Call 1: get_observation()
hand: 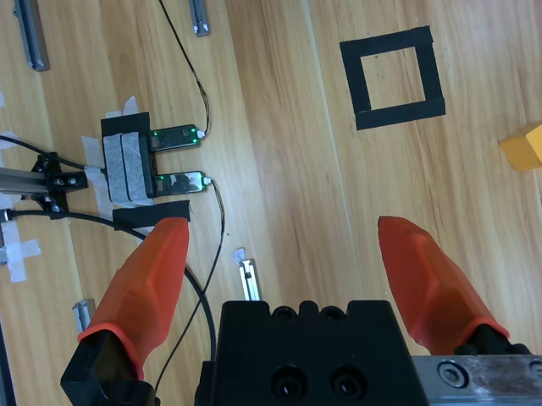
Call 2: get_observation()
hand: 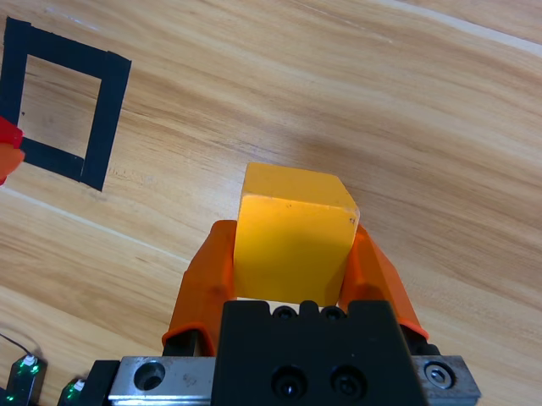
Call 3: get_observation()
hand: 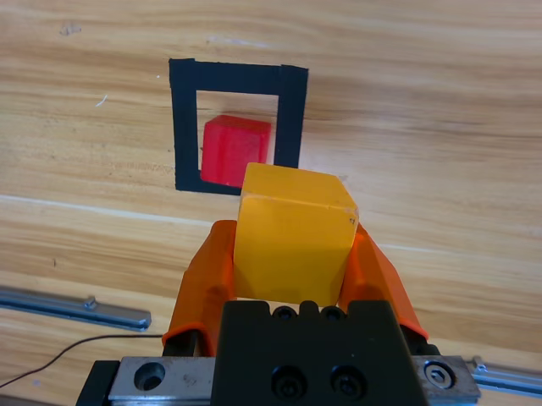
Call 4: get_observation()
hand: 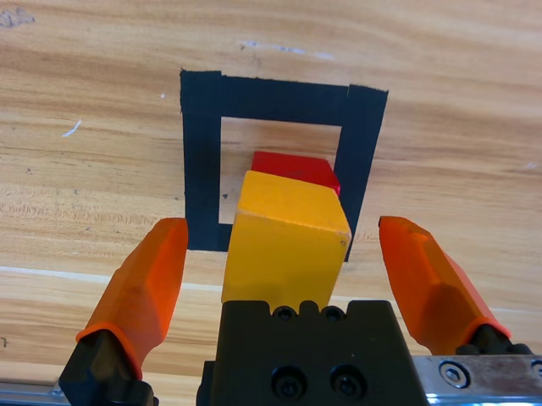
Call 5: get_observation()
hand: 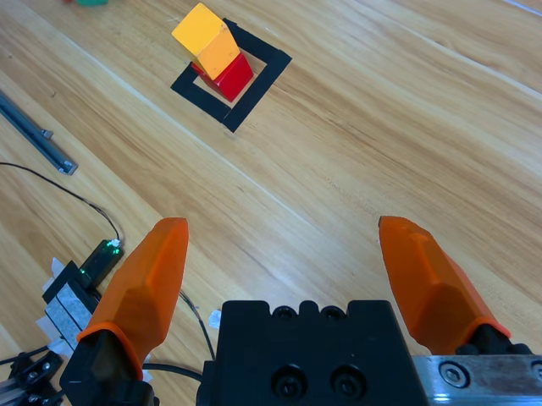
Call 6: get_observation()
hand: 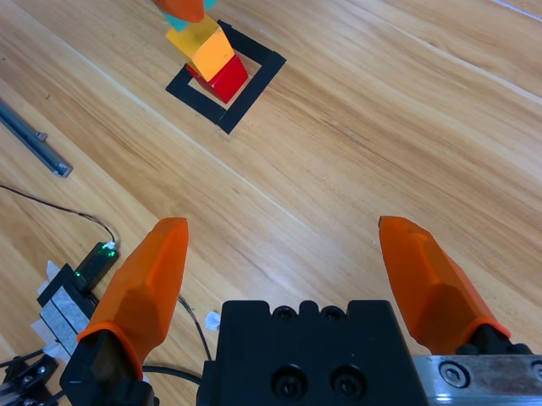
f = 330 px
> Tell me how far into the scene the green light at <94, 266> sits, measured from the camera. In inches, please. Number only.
14.0
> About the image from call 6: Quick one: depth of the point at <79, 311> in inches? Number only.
13.5
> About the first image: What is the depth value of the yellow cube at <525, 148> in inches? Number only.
13.4
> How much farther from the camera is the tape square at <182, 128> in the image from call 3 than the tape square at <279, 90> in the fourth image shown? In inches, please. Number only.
3.8
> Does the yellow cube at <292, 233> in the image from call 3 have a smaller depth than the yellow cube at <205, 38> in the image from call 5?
Yes
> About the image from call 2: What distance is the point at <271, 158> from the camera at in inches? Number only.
9.4
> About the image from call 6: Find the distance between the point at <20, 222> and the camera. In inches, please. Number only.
15.8
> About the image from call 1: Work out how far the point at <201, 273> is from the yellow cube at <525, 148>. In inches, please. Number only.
14.6
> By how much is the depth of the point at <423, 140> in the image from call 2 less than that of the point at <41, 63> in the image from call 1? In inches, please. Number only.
5.8
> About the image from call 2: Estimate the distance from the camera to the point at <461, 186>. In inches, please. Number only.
8.8
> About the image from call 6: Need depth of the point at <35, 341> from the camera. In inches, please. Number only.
14.6
